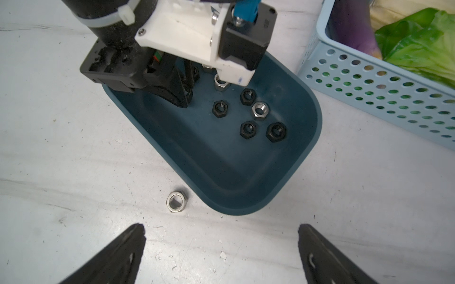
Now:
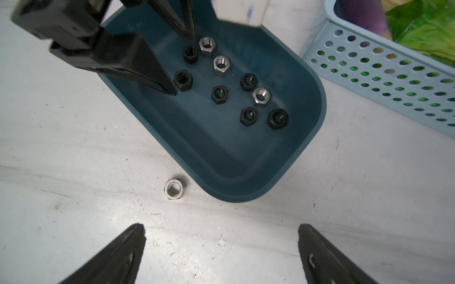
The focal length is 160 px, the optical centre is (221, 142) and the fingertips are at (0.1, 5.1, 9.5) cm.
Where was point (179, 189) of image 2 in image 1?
[181, 202]
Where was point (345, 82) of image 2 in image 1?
[340, 96]
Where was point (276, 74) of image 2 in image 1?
[274, 89]
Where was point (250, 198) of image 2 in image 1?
[251, 211]
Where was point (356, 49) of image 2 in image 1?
[348, 66]
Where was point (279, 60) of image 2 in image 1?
[277, 76]
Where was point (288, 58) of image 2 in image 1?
[284, 75]
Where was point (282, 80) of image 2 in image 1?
[279, 95]
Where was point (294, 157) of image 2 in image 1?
[293, 169]
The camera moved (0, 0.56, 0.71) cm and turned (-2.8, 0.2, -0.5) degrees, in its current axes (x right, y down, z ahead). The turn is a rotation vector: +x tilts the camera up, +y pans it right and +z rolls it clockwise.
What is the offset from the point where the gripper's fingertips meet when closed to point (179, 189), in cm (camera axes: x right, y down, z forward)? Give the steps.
Match in image 1: (181, 202)
Lens distortion: small
Without the rotation = (181, 202) rotated by (2.8, -0.2, 0.5) degrees = (181, 193)
Disparity in y = 193 - 189 = 4 px, too small to triangulate
Depth by eye: about 20.8 cm
Right of the camera: about -5.4 cm
Down from the camera: about 5.8 cm
From the fingertips = (right, down, depth) - fingertips = (-5.4, 5.8, 20.8) - (0.1, 5.1, 9.5) = (-5.5, 0.7, 11.3) cm
Between the fingers? no
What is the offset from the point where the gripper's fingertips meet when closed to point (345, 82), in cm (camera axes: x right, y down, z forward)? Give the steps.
Match in image 1: (340, 96)
Lens distortion: small
Without the rotation = (340, 96) rotated by (2.8, -0.2, 0.5) degrees = (341, 89)
Disparity in y = 89 - 82 = 7 px, too small to triangulate
Depth by eye: about 22.9 cm
Right of the camera: about 17.8 cm
Down from the camera: about -8.0 cm
From the fingertips = (right, down, depth) - fingertips = (17.8, -8.0, 22.9) - (0.1, 5.1, 9.5) = (17.7, -13.1, 13.4) cm
Between the fingers? no
